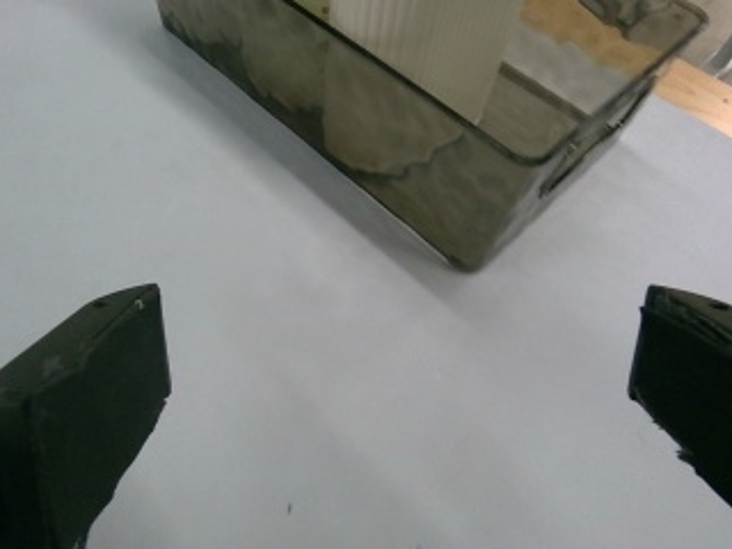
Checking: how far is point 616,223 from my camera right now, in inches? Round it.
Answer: 10 inches
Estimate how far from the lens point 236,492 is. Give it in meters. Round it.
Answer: 0.18 meters
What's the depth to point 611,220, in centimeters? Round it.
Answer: 26 centimeters
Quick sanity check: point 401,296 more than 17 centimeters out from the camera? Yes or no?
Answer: yes
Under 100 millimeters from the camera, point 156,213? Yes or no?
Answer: no
